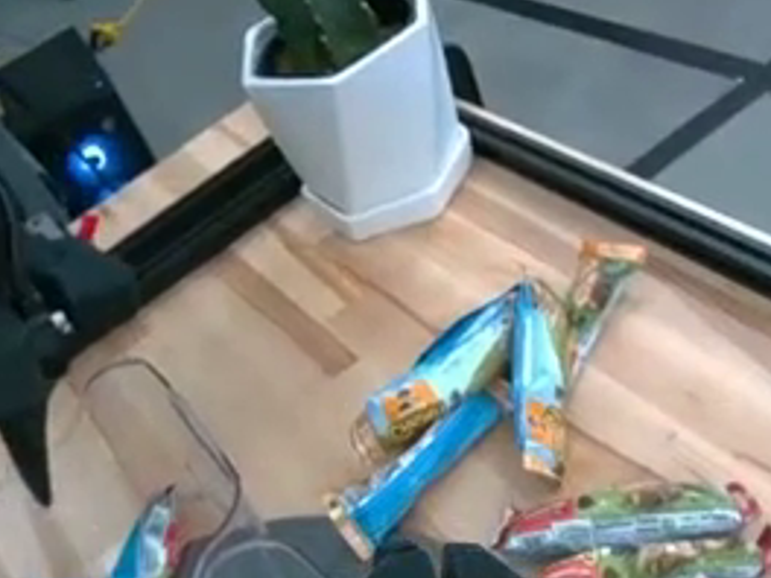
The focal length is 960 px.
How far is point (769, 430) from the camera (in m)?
0.48
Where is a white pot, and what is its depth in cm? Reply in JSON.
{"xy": [363, 126], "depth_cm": 62.7}
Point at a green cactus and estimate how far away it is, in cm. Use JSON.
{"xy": [346, 30], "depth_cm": 62.2}
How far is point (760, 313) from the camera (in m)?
0.53
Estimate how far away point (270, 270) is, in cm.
72.7
